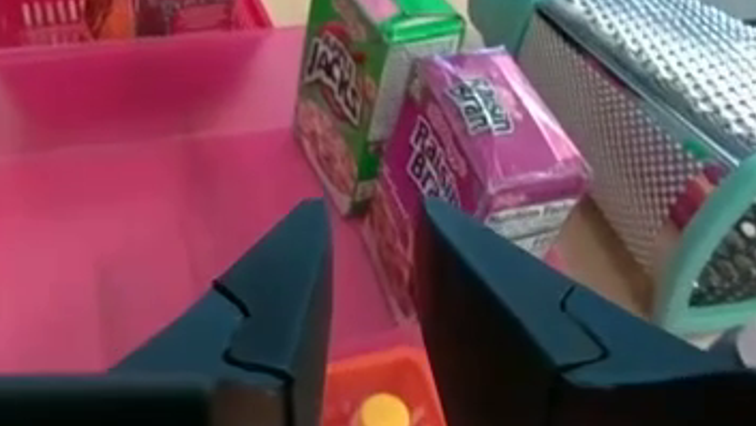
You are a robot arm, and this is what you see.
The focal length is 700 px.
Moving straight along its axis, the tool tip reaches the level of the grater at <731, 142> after 169 mm.
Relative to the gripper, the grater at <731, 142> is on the right.
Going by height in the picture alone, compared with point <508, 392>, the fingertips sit higher.
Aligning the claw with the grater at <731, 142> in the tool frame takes 160 mm right and 56 mm down.
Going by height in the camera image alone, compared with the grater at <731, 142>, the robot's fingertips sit lower.
